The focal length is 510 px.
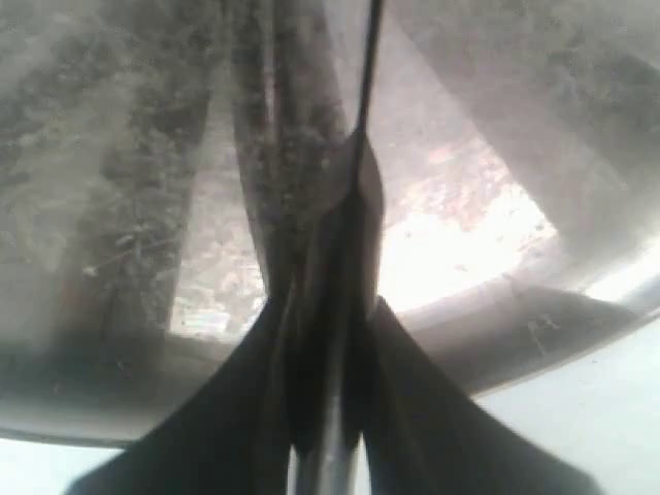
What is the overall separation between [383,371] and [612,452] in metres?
0.164

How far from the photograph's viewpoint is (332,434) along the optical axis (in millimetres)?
107

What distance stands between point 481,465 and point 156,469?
0.039 m

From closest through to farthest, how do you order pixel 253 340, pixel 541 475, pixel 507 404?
1. pixel 541 475
2. pixel 253 340
3. pixel 507 404

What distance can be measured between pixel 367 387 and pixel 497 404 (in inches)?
3.78

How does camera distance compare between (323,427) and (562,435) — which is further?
(562,435)

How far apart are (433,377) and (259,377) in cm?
2.9

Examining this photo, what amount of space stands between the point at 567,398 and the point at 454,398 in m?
0.123

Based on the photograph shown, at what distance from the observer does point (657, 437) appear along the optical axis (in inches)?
7.71

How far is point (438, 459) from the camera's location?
64mm

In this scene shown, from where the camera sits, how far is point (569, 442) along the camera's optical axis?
0.627 feet

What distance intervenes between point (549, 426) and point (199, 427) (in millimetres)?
155

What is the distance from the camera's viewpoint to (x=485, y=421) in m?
0.072

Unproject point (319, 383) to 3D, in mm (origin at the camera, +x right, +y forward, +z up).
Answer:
(-2, 110, -34)

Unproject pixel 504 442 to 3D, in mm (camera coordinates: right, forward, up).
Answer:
(23, 68, -29)

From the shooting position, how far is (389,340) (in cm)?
9.6

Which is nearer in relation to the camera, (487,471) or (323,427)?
(487,471)

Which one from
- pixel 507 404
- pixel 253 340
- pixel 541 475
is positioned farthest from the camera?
pixel 507 404

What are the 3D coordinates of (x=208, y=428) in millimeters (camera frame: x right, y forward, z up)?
(-17, 71, -28)

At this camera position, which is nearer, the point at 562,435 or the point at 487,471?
the point at 487,471

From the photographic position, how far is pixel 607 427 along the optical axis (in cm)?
19.0

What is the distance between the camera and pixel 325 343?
111 millimetres

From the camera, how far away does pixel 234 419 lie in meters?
0.073
